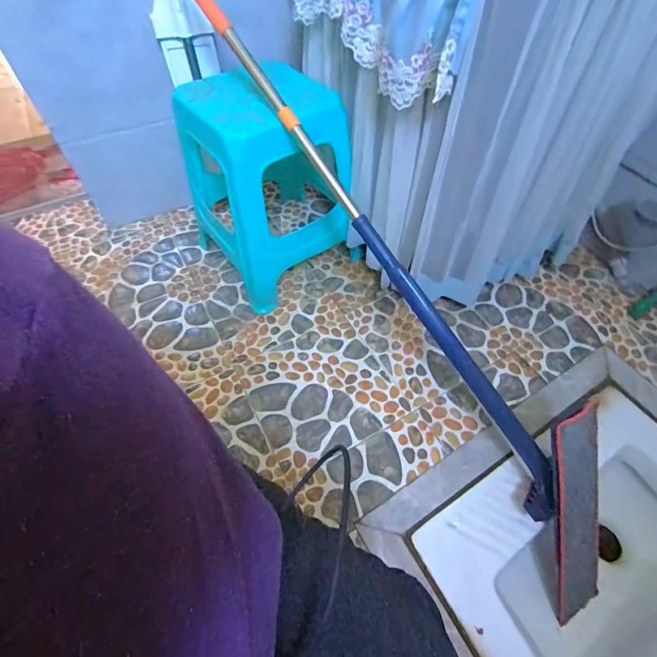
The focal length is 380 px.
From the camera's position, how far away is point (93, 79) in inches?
36.98

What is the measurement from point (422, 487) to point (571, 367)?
0.49 metres

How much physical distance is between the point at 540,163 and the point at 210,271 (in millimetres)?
880

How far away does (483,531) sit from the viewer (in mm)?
723

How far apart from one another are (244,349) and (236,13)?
0.96 metres

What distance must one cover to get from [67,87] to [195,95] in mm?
406

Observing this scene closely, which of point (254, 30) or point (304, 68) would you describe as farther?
point (254, 30)

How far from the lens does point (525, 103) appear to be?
0.61 m

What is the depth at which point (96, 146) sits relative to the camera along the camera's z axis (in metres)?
1.04

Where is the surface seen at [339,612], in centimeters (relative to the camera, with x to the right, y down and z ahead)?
(0.9, 23.6, 32.3)

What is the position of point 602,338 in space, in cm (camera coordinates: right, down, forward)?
(71.4, 2.4, 96.2)

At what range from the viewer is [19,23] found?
0.82 m

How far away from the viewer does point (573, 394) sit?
0.89 metres

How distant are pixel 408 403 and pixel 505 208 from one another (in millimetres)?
480

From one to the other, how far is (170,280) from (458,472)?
0.89 metres

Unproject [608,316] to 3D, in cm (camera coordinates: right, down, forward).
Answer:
(76.0, -3.3, 100.1)

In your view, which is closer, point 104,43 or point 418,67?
point 418,67

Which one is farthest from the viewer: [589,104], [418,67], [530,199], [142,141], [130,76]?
[142,141]

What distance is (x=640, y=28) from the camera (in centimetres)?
58.0

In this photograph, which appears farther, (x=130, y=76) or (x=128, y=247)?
(x=128, y=247)

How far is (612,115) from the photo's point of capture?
28.36 inches

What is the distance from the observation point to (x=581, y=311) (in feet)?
3.30

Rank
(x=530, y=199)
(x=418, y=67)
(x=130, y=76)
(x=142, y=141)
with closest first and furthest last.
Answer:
(x=418, y=67) → (x=530, y=199) → (x=130, y=76) → (x=142, y=141)
